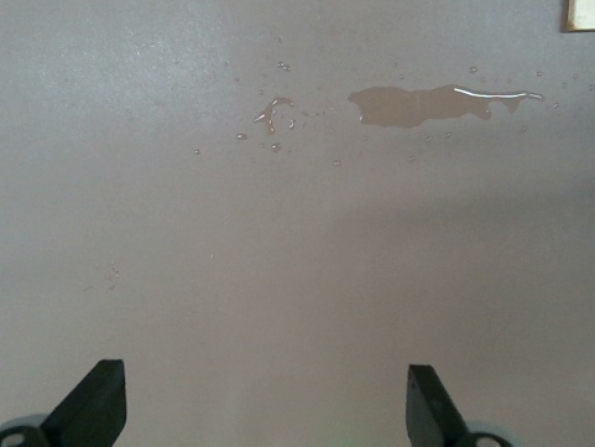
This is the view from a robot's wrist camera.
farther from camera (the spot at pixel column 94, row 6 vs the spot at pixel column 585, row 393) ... the spot at pixel column 585, row 393
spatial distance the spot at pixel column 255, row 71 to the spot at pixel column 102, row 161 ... 21.9 cm
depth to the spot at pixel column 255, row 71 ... 55.6 cm
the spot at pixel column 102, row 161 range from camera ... 58.6 cm
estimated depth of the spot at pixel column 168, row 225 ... 60.7 cm
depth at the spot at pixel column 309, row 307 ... 63.6 cm
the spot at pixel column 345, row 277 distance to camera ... 62.5 cm
